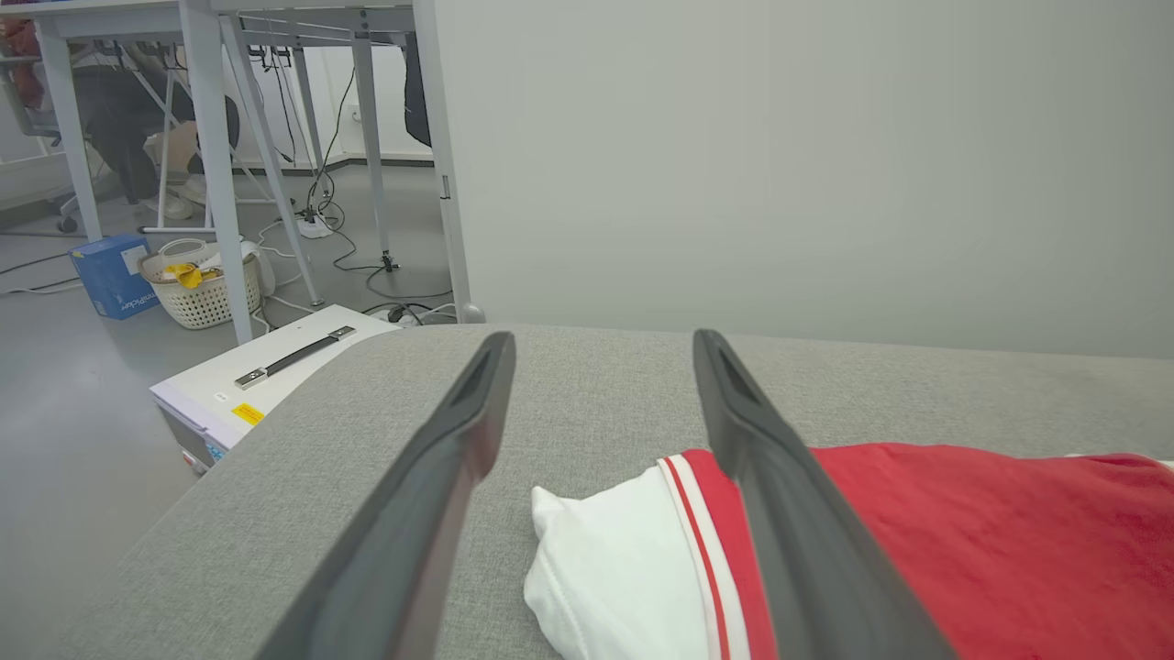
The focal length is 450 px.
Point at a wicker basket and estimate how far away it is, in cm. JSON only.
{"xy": [197, 293], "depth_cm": 99.2}
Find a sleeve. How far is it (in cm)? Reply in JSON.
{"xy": [615, 568], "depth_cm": 20.0}
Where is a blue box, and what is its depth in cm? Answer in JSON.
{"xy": [110, 276], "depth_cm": 103.8}
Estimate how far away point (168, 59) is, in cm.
154.4
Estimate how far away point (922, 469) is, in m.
0.257
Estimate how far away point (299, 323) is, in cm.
78.6
